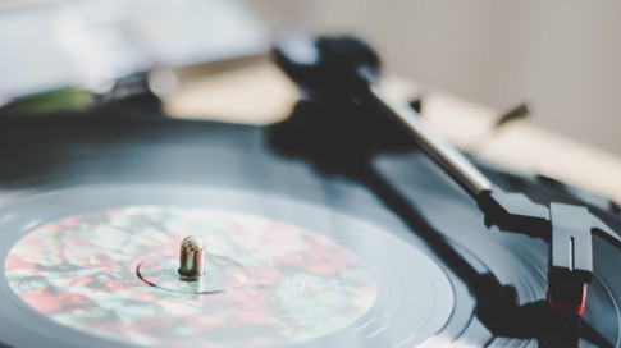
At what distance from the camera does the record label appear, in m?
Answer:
0.508
